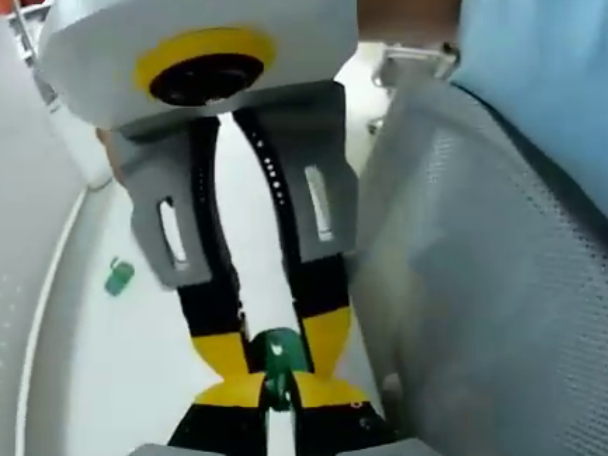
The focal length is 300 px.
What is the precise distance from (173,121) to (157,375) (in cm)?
23.4

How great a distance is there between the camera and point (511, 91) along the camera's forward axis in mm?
123

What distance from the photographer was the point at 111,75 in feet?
0.131

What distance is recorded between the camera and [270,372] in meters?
0.115

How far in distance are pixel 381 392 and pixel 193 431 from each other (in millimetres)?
185

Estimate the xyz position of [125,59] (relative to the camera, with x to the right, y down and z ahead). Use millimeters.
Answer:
(-29, -29, 37)

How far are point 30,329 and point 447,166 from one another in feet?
1.536

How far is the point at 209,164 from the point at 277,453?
0.205 m

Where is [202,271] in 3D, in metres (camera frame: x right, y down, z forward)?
(-0.036, 0.016, 0.103)

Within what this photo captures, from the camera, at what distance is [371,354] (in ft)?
0.731

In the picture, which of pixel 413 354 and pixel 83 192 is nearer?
pixel 413 354

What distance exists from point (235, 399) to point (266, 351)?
42 millimetres

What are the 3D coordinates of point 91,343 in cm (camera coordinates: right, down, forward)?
(-22.3, 12.4, 24.2)

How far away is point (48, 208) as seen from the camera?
32.0 cm

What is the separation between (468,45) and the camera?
0.138 metres

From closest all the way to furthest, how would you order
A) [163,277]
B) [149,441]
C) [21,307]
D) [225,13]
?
[225,13] → [163,277] → [149,441] → [21,307]

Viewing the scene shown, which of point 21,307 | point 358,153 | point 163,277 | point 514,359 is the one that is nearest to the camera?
point 163,277

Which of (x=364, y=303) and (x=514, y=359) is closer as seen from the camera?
(x=514, y=359)

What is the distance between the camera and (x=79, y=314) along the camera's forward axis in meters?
0.265

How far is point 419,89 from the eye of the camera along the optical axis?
0.191 metres

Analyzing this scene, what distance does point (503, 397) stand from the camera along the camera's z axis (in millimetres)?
133

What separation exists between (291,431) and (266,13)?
0.785 ft
